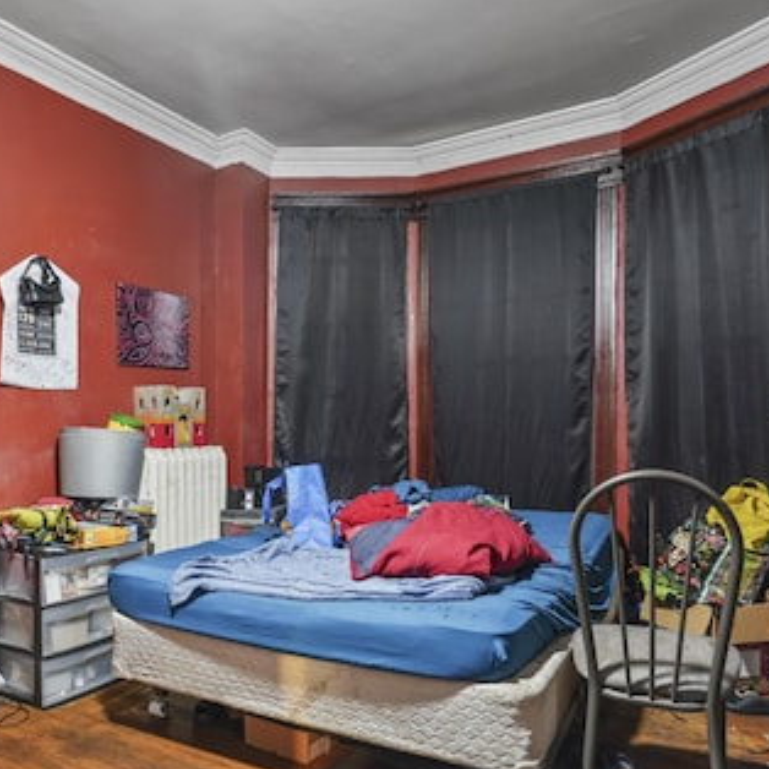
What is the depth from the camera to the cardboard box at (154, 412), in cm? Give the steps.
Opposite edges: (154, 384), (154, 447)
Physical size across the view ≈ 34.6 cm
Size in the image = 447 - 384 = 63 px
Focal length ≈ 700 px
Depth = focal length * physical size / size in the image = 700 * 34.6 / 63 = 384.4 cm
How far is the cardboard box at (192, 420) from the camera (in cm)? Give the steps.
Opposite edges: (190, 386), (190, 447)
Physical size across the view ≈ 35.7 cm
Size in the image = 447 - 386 = 61 px
Depth = focal length * physical size / size in the image = 700 * 35.7 / 61 = 409.7 cm
